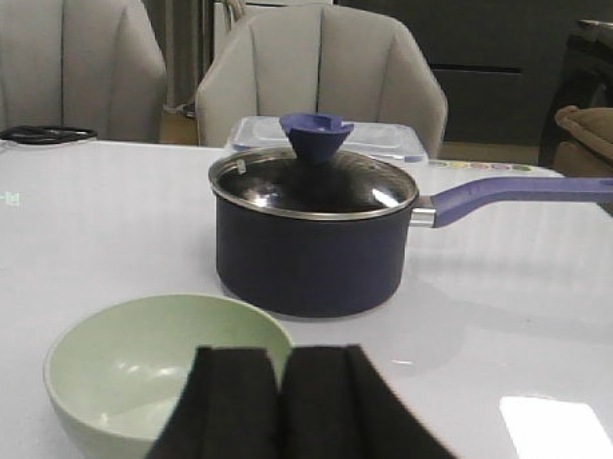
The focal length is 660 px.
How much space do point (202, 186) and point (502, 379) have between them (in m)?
0.44

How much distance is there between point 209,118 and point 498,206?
662 millimetres

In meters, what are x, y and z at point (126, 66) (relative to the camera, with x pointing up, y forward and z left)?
(0.372, 1.472, 0.410)

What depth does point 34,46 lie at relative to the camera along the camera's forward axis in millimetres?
1491

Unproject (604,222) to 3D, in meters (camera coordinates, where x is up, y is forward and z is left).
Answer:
(0.009, 0.767, -0.334)

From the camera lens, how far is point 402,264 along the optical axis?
56.3cm

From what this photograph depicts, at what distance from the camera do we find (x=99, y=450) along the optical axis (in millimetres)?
310

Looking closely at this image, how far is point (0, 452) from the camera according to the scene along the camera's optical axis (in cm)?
36.0

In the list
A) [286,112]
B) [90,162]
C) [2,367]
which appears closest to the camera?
[2,367]

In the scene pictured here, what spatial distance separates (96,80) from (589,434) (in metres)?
1.37

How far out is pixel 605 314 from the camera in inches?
22.26

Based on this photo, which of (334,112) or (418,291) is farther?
(334,112)

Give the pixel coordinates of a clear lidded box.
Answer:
(383, 136)

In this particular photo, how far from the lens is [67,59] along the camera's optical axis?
1521 mm

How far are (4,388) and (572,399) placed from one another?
1.205 feet

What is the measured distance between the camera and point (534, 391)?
17.97 inches

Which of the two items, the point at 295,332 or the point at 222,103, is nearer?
the point at 295,332

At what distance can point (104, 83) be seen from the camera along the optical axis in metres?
1.51
